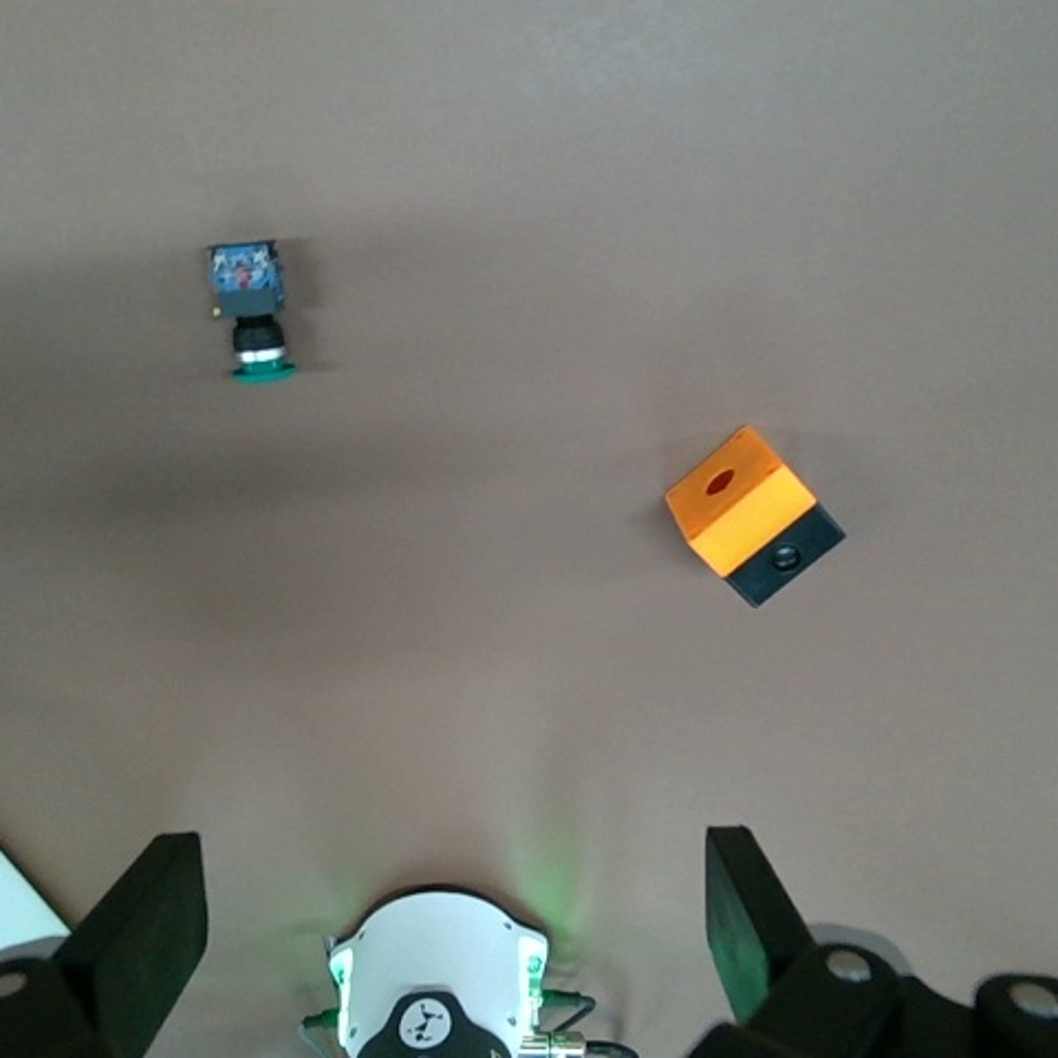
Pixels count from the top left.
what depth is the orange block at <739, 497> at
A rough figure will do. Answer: 50cm
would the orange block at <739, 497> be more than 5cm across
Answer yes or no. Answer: yes
